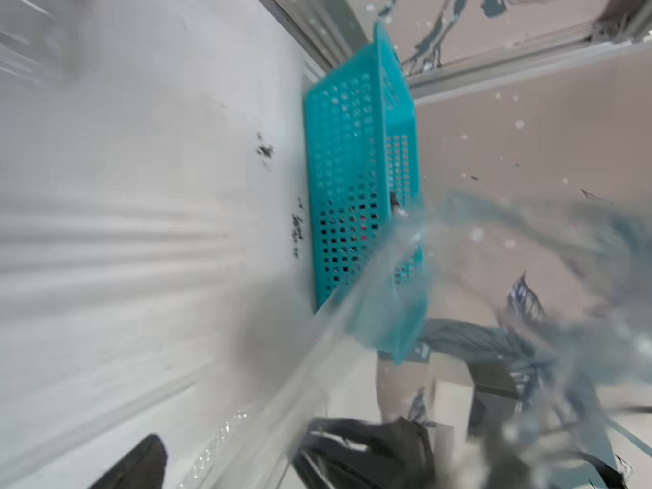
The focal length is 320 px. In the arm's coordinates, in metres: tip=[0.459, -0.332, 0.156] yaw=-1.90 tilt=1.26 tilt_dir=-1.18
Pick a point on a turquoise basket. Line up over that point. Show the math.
Turquoise basket: pixel (361, 125)
Spot straight below the gripper: (50, 409)
Gap right in the image: about 0.205 m
Gap up in the image: about 0.237 m
Image right, in the arm's axes = (cos(yaw), sin(yaw)) = (cos(-1.90), sin(-1.90)) = (-0.323, -0.946)
Image up, in the arm's axes = (-sin(yaw), cos(yaw)) = (0.946, -0.323)
Move = gap right * image right + gap up * image up = 0.205 * (-0.323, -0.946) + 0.237 * (0.946, -0.323) = (0.158, -0.270) m
New position = tip + move = (0.459, -0.332) + (0.158, -0.270) = (0.617, -0.602) m
Distance to move = sqrt(0.158^2 + (-0.270)^2) = 0.313 m
Lined up before moving (within 0.02 m)? 0.313 >= 0.02, so no
